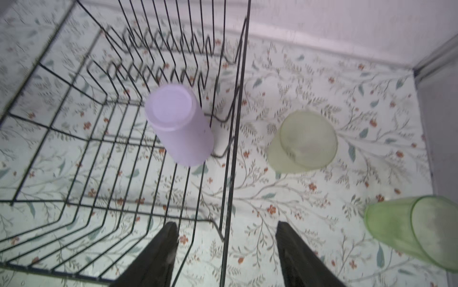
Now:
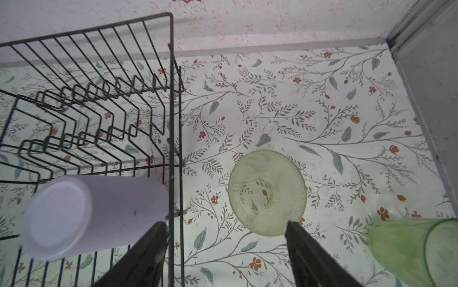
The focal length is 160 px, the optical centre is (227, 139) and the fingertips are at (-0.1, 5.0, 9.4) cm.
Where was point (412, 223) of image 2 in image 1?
[404, 198]
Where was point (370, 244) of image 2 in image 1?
[365, 217]
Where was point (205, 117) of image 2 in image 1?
[249, 89]
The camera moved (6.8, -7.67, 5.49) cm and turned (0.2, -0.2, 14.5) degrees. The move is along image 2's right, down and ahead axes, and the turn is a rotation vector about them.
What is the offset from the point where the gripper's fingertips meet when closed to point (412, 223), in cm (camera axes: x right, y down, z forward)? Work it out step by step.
Match in image 1: (404, 198)
Lens distortion: small
Corrected for the turn = (404, 198) rotated by (-0.2, 0.2, -14.5) degrees = (415, 152)
Shift in y = 152 − 223 = -71 px
Pixels from centre = 152 − 139 = 13 px
Depth = (focal length × move down − pixels from centre × move ahead) / shift = (160 × (-7.67) − 13 × 5.49) / (-71) = (-1227.2 − 71.37) / (-71) = -1298.57 / (-71) = 18.3 cm
Right of the camera ≈ 21.2 cm
Down from the camera ≈ 8.9 cm
Offset = (right, down, depth) − fingertips = (21.2, 8.9, 18.3) − (-0.1, 5.0, 9.4) = (21.3, 3.9, 8.9) cm
Would the fingertips close on that exact spot? no
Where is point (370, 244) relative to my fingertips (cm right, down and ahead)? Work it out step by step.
Match in image 1: (365, 217)
Lens distortion: small
Corrected for the turn = (365, 217) rotated by (-0.2, 0.2, -14.5) degrees = (381, 181)
Shift in y = 181 − 244 = -63 px
Pixels from centre = 181 − 139 = 42 px
Depth = (focal length × move down − pixels from centre × move ahead) / shift = (160 × (-7.67) − 42 × 5.49) / (-63) = (-1227.2 − 230.58) / (-63) = -1457.78 / (-63) = 23.1 cm
Right of the camera ≈ 20.7 cm
Down from the camera ≈ 14.1 cm
Offset = (right, down, depth) − fingertips = (20.7, 14.1, 23.1) − (-0.1, 5.0, 9.4) = (20.8, 9.1, 13.7) cm
Would the fingertips close on that exact spot? no
